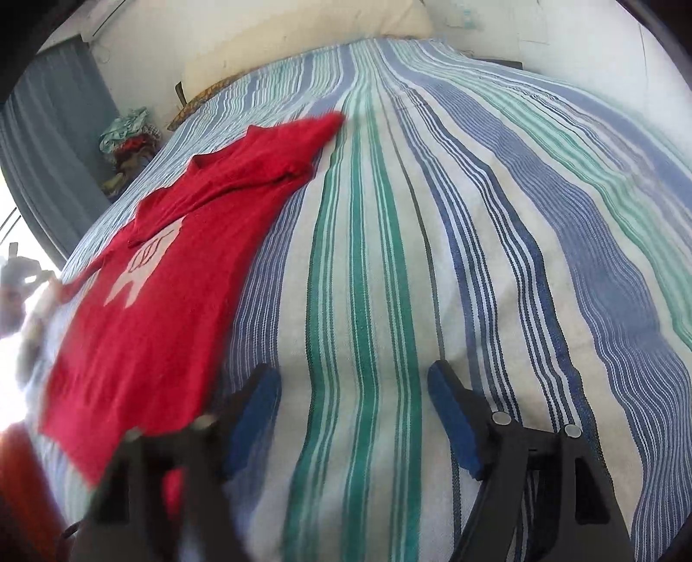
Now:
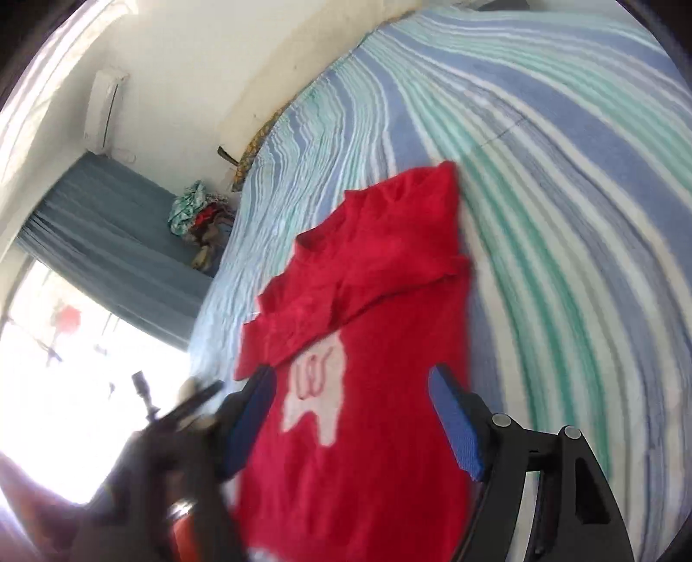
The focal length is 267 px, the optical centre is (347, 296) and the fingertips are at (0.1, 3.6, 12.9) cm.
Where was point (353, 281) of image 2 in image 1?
[215, 179]
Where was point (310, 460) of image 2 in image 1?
[112, 325]
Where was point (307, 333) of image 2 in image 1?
[161, 223]
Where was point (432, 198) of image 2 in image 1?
[309, 132]
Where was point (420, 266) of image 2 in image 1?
[272, 167]
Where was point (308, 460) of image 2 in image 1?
[110, 326]
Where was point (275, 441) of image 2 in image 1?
[95, 316]
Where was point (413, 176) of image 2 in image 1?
[307, 121]
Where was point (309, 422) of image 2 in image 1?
[125, 290]
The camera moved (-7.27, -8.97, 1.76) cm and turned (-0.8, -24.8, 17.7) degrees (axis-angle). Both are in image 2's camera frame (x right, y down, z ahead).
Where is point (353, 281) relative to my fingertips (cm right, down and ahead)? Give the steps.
Match in image 1: (215, 179)
Lens distortion: too large to triangulate
Depth ≈ 29.5 cm
Right of the camera = (x − centre x) × depth / focal length = (353 − 347) × 29.5 / 267 = 0.7 cm
Down from the camera = (y − centre y) × depth / focal length = (281 − 296) × 29.5 / 267 = -1.7 cm
From the fingertips = (right, down, depth) − fingertips = (0.7, -1.7, 29.5) − (0.1, 3.6, 12.9) = (0.6, -5.3, 16.6) cm
Between the fingers? no
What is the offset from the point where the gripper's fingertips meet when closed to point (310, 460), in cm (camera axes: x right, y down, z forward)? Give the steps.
Match in image 1: (112, 325)
Lens distortion: noticeable, but triangulation still works here
Corrected for the turn = (112, 325) rotated by (0.8, 24.8, -17.7) degrees = (281, 355)
Disparity in y = 355 − 460 = -105 px
Pixels from centre = 355 − 296 = 59 px
Depth = (focal length × move down − pixels from centre × move ahead) / disparity = (267 × (-8.97) − 59 × 1.76) / (-105) = (-2394.99 − 103.84) / (-105) = -2498.83 / (-105) = 23.8 cm
Right of the camera ≈ -3.8 cm
Down from the camera ≈ 17.1 cm
From the fingertips = (right, down, depth) − fingertips = (-3.8, 17.1, 23.8) − (0.1, 3.6, 12.9) = (-3.9, 13.5, 10.9) cm
Between the fingers? no
